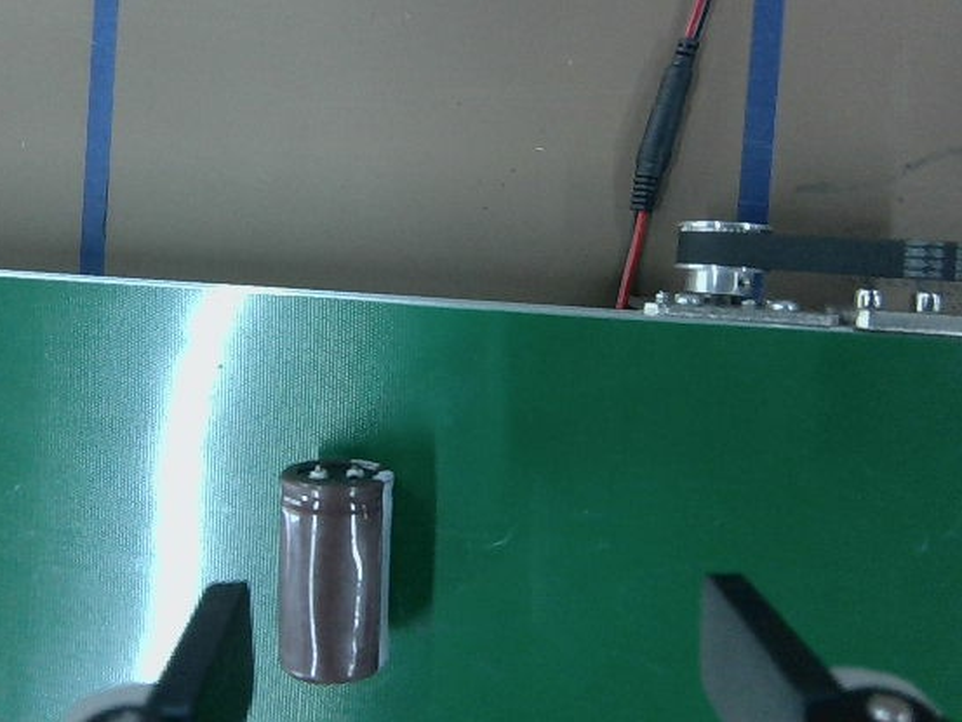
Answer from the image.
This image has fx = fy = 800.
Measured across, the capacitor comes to 2.8cm.
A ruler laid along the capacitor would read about 5.7cm.
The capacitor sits 20.6cm from the camera.
